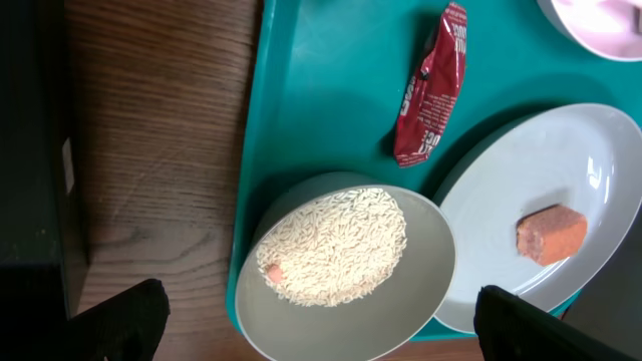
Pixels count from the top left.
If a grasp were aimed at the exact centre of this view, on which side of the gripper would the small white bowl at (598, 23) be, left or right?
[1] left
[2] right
2
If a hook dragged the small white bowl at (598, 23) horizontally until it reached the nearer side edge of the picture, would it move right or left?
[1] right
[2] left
1
